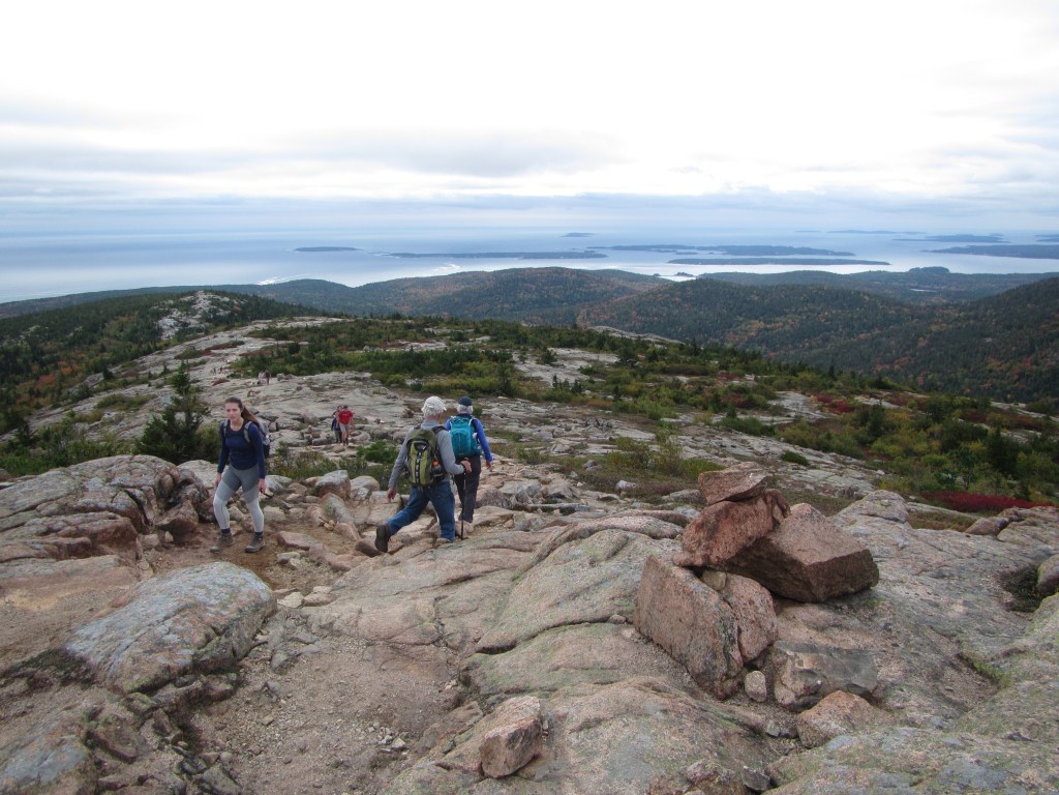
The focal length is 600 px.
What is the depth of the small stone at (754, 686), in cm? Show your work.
Edge pixels: (756, 670), (757, 702)
Real size ~ 20.9 cm
Apparent size = sqrt((757 - 756)**2 + (702 - 670)**2) = 32 px
Distance from the camera = focal length * real size / apparent size = 600 * 20.9 / 32 = 391.9 cm
